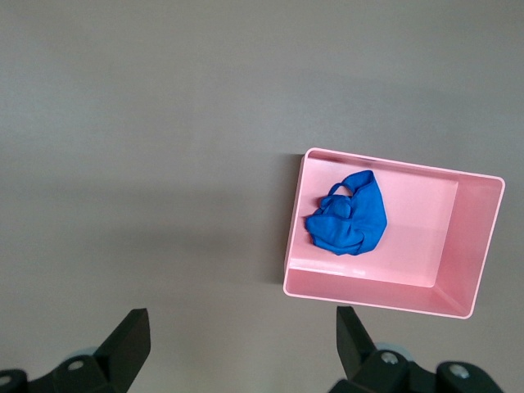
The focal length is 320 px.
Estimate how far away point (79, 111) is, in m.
0.57
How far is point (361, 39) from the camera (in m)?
0.56
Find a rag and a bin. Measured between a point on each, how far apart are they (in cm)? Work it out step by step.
Rag: at (351, 218), depth ≈ 56.4 cm
Bin: at (458, 245), depth ≈ 57.3 cm
Offset across the image ≈ 20.6 cm
Depth offset = 57.3 − 56.4 = 0.9 cm
Distance = √(offset across the image² + depth offset²) = √(20.6² + 0.9²) = 20.6 cm
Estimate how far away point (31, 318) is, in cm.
62.1
